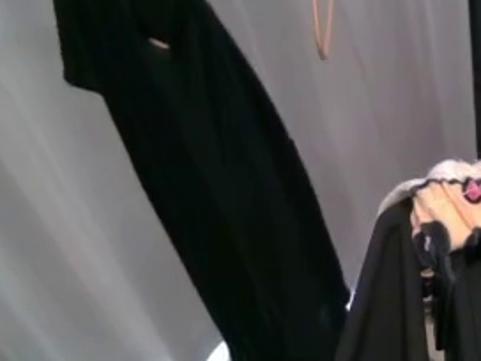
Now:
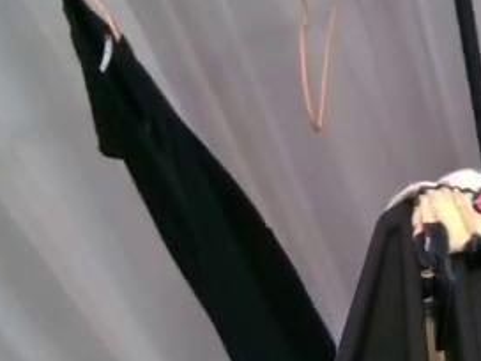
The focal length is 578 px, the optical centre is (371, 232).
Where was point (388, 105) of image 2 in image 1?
[377, 49]
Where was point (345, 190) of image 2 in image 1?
[327, 133]
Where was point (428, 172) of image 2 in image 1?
[412, 122]
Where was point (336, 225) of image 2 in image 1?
[315, 168]
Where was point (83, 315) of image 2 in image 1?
[52, 238]
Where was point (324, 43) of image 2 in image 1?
out of view
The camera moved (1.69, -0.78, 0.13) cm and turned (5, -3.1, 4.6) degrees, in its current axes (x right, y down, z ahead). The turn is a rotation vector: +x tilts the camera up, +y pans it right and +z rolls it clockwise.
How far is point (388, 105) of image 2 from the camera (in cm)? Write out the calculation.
Same point in image 1: (377, 49)
Lens distortion: small
Corrected for the turn = (377, 49) rotated by (-5, 3.1, -4.6) degrees = (395, 102)
Shift in x = 395 - 388 = 7 px, too small to triangulate
Depth by eye ≈ 123.1 cm
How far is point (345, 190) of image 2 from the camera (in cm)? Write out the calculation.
Same point in image 1: (327, 133)
Lens distortion: small
Corrected for the turn = (327, 133) rotated by (-5, 3.1, -4.6) degrees = (353, 187)
Shift in x = 353 - 345 = 8 px, too small to triangulate
Depth by eye ≈ 127.1 cm
